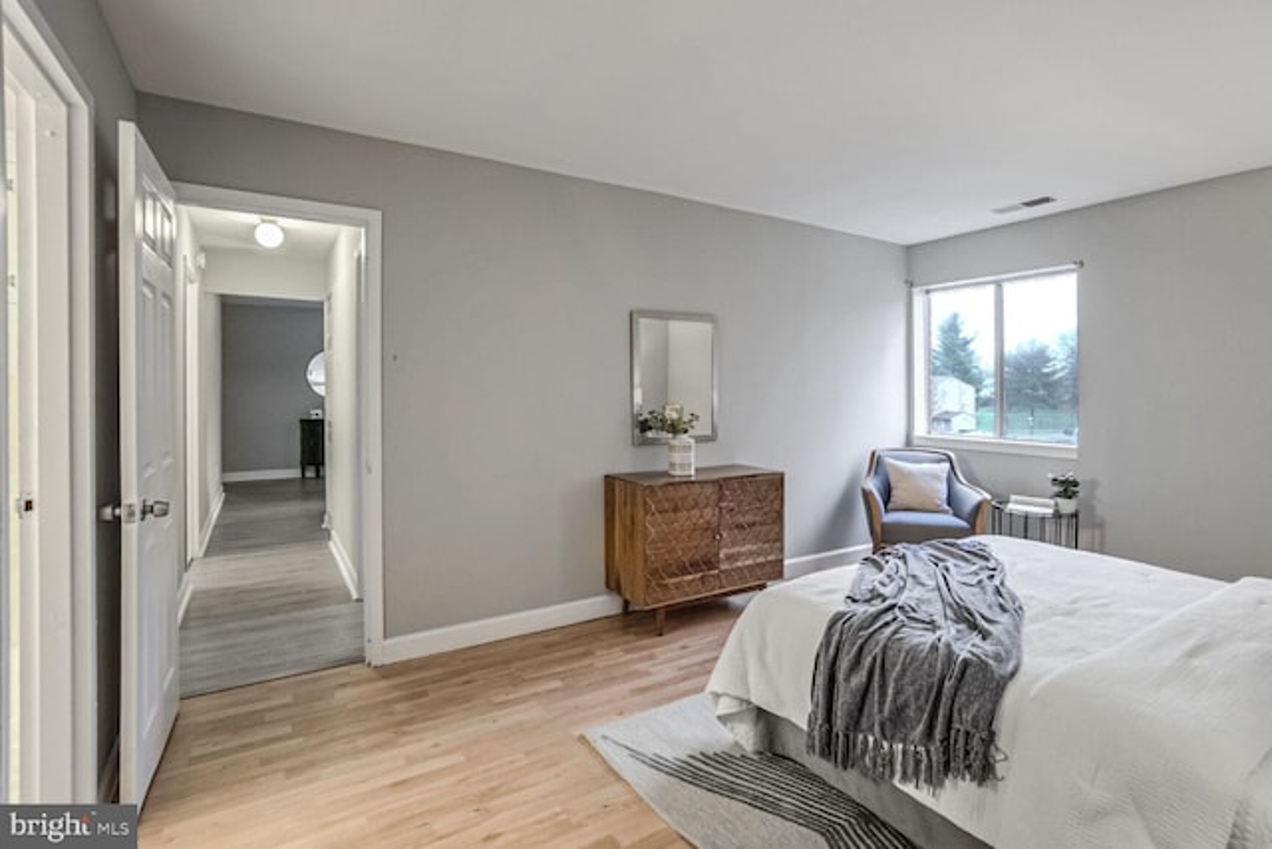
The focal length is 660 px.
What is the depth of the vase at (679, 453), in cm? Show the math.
Edges: (681, 434), (681, 476)
Actual size ≈ 24.6 cm
Apparent size = 476 - 434 = 42 px
Distance = focal length × actual size / apparent size = 660 × 24.6 / 42 = 386.6 cm
